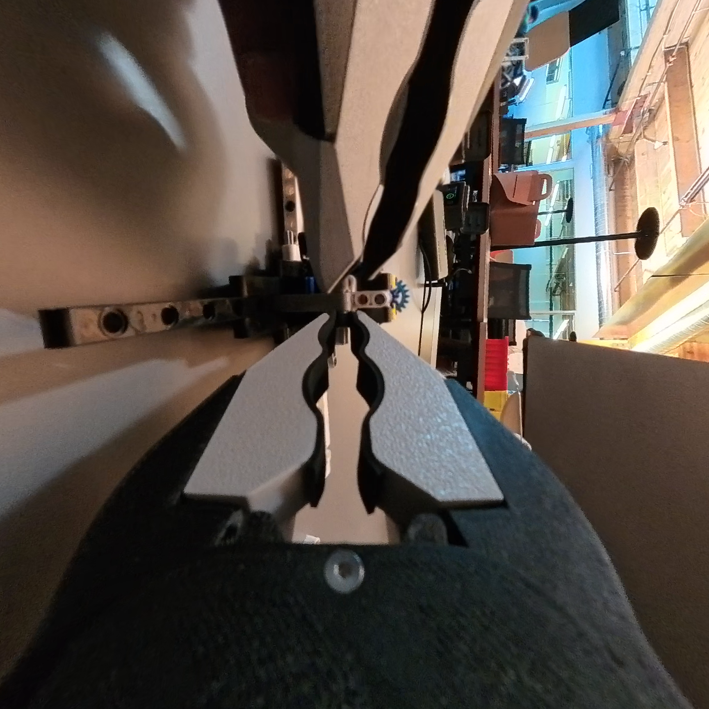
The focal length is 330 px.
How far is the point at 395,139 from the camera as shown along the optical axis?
0.378 feet

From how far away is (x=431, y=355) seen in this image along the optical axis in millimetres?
628

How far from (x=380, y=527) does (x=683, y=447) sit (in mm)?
357

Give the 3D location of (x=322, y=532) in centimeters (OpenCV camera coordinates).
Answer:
(-2.4, 12.4, 23.8)

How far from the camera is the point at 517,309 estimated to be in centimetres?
244.8

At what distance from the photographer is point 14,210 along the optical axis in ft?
0.25

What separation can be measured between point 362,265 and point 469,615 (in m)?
0.12

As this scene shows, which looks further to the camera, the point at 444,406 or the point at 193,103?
the point at 193,103

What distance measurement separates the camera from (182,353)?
12.2cm

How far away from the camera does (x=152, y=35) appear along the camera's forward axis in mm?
103

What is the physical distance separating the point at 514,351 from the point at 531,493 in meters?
4.30

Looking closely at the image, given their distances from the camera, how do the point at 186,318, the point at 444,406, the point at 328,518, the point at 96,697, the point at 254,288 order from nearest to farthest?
the point at 96,697 → the point at 444,406 → the point at 186,318 → the point at 254,288 → the point at 328,518

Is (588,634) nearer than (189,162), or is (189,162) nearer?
(588,634)

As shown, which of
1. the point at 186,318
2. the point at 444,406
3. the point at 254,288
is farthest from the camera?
the point at 254,288

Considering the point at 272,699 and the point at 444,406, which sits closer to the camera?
the point at 272,699

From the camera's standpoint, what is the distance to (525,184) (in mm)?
1968

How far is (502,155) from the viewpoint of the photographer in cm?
272.0

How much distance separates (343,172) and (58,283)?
3.22 inches

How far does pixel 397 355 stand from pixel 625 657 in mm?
74

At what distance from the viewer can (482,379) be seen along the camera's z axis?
165.2cm

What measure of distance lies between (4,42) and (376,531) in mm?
400

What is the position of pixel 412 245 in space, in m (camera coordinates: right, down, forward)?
(0.078, -0.152, 0.448)

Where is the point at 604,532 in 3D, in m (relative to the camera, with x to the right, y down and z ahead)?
(0.265, 0.188, 0.369)
